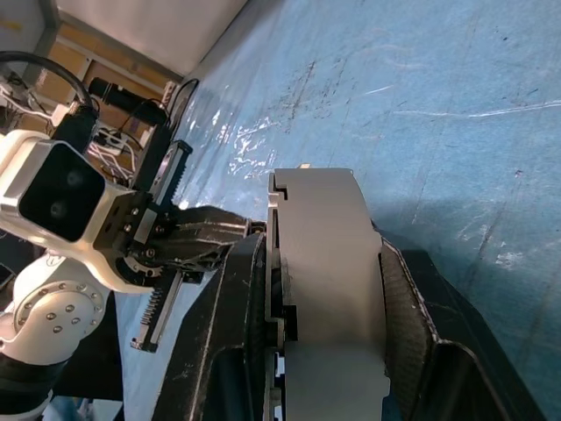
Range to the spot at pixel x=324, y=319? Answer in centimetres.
7 cm

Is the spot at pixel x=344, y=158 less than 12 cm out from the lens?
no

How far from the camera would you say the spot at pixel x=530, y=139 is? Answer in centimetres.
11 cm

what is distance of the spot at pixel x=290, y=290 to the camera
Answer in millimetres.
77 mm

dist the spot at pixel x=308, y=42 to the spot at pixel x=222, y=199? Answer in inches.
7 in

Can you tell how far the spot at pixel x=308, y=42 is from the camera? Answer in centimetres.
31 cm

